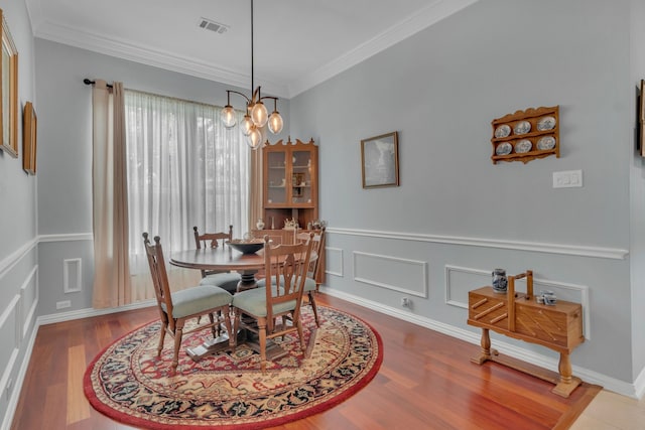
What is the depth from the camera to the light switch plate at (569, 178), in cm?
229.1
